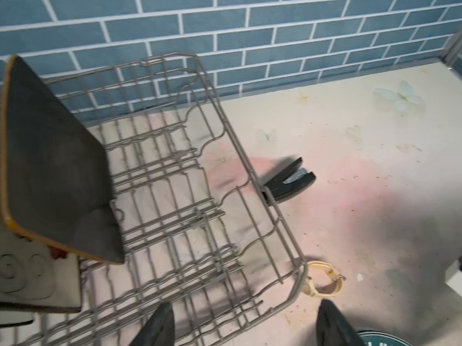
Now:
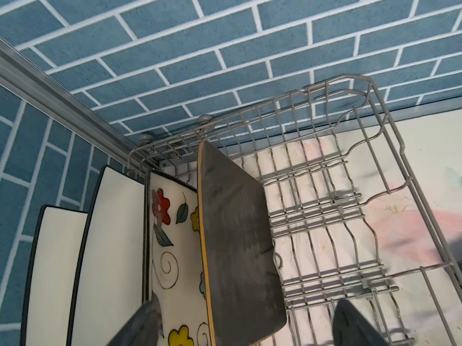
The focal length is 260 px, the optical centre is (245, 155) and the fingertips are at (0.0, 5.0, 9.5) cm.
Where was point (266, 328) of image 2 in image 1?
[93, 249]
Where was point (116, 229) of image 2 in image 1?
out of view
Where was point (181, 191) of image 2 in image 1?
out of view
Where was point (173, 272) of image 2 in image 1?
out of view
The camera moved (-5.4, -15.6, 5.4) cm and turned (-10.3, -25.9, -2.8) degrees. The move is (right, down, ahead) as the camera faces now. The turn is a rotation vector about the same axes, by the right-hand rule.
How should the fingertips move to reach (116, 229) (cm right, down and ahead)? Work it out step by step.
Same point in image 1: out of view, so can't triangulate
Depth ≈ 31.3 cm
Right of the camera ≈ -15.5 cm
Down from the camera ≈ 8.2 cm
From the fingertips = (right, down, depth) - fingertips = (-15.5, 8.2, 31.3) - (0.0, 5.0, 9.5) = (-15.5, 3.2, 21.8) cm
Between the fingers? no
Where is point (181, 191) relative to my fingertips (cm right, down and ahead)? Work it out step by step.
Same point in image 1: out of view, so can't triangulate
Depth ≈ 34.2 cm
Right of the camera ≈ -8.4 cm
Down from the camera ≈ 4.3 cm
From the fingertips = (right, down, depth) - fingertips = (-8.4, 4.3, 34.2) - (0.0, 5.0, 9.5) = (-8.4, -0.7, 24.7) cm
Between the fingers? no
